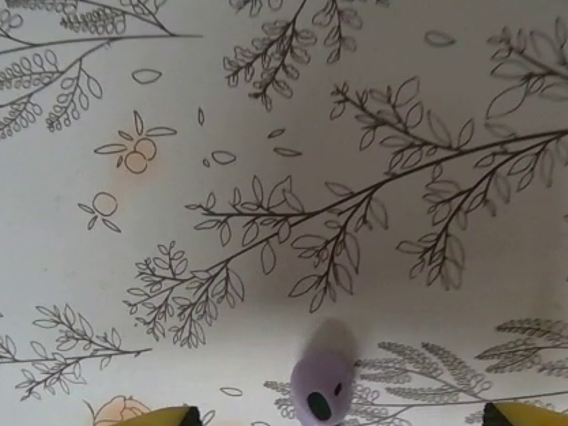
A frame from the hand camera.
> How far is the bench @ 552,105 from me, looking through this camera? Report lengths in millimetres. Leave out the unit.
98
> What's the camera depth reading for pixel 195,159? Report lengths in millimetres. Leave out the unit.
118
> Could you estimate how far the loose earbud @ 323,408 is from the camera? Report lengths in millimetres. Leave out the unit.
105
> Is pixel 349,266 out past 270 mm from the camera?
No.
